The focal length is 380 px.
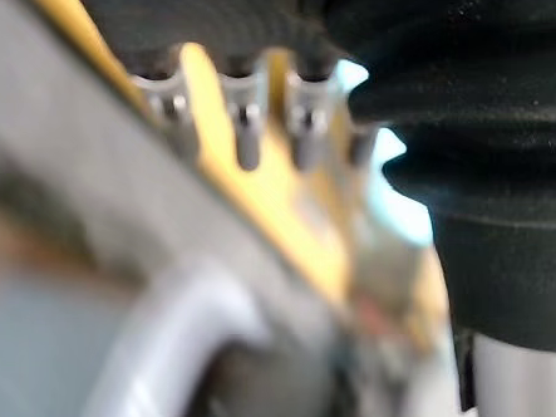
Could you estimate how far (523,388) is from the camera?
8.5 centimetres

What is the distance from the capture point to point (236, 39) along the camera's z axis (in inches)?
3.72

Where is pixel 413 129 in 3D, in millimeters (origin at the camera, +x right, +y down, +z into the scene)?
(25, -14, 73)

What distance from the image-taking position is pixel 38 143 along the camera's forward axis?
23.83 inches

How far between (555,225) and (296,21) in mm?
61

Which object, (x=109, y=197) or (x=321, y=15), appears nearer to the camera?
(x=321, y=15)

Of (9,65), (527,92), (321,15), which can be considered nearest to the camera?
(527,92)

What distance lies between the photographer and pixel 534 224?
64 millimetres

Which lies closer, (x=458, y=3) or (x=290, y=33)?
(x=458, y=3)

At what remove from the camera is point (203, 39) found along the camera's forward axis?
9.6 cm

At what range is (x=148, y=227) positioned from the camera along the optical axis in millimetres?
828

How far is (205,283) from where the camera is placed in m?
0.28

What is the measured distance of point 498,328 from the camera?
0.08 meters

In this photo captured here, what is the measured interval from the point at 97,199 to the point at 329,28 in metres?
0.72

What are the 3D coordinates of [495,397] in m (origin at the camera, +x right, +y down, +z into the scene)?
(0.052, 0.045, 0.090)

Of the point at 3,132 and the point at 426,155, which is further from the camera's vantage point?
the point at 3,132

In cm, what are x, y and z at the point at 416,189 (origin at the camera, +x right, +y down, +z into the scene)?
(2.6, -0.3, 7.5)

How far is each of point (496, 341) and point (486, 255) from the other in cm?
2.4

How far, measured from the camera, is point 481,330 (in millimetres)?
86

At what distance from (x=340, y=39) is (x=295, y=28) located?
1.7cm

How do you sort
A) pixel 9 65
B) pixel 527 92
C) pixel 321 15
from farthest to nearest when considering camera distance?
pixel 9 65 → pixel 321 15 → pixel 527 92
